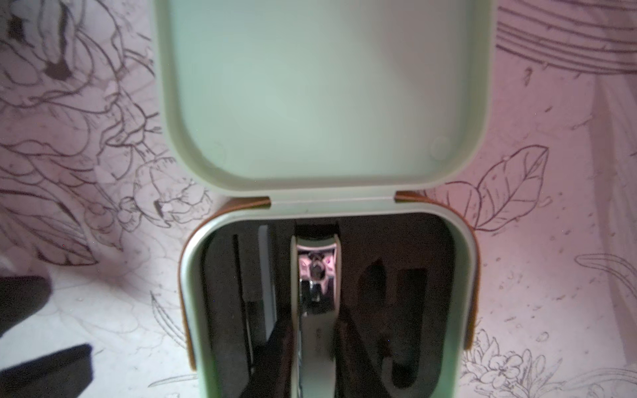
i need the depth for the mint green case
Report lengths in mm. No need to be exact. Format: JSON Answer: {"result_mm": 81}
